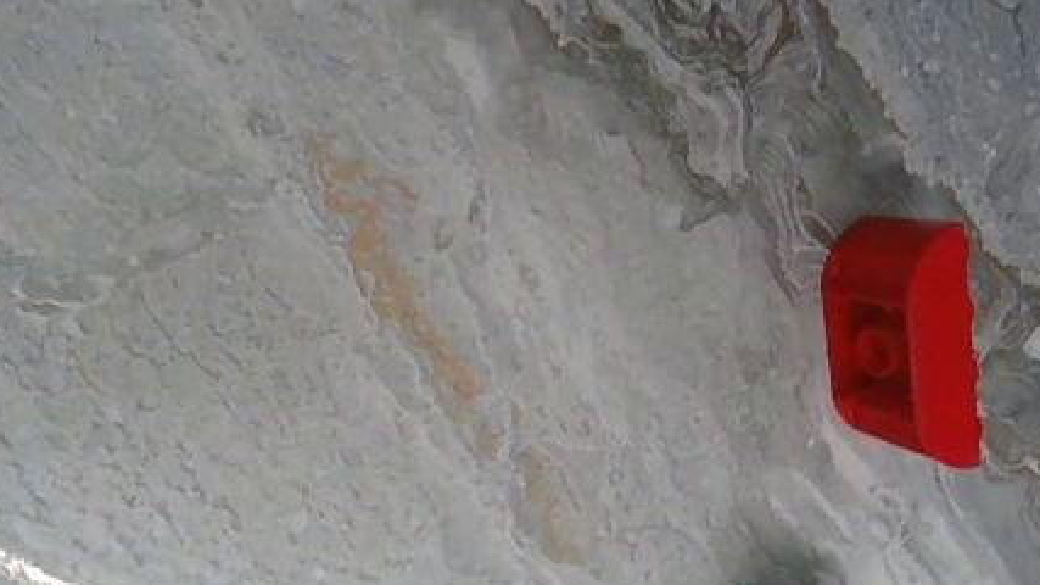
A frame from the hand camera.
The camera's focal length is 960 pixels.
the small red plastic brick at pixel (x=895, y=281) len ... 2in
